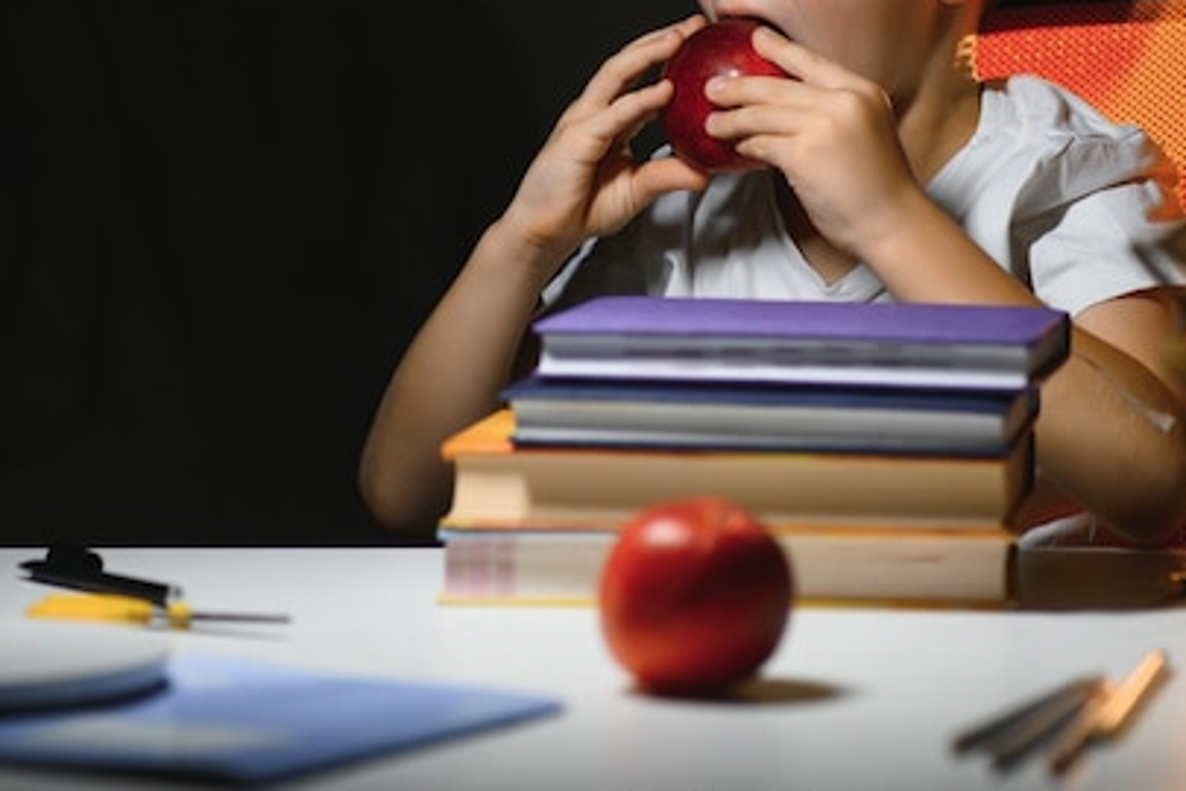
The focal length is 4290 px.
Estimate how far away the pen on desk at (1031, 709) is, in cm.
173.6
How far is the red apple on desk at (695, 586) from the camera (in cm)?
182.6
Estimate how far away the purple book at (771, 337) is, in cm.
202.4
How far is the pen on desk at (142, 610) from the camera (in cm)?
201.6
